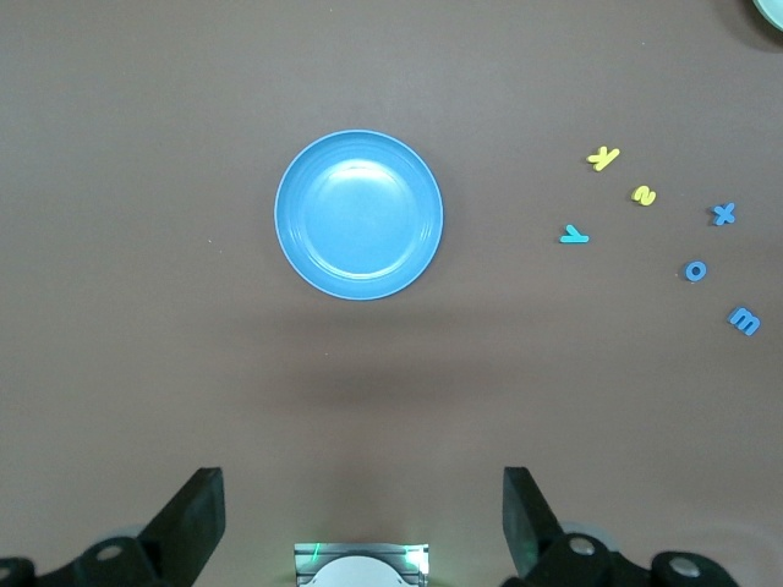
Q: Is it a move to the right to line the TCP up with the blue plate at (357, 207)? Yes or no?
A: No.
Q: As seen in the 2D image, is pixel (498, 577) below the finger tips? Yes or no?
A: Yes.
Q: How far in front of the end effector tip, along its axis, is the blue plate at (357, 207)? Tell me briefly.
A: Looks like 16.5 in.
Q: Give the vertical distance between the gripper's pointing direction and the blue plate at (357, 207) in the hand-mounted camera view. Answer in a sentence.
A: Moving 5.4 in up aligns it.
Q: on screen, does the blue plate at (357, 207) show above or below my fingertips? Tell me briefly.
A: In the picture, the blue plate at (357, 207) is above the fingertips.
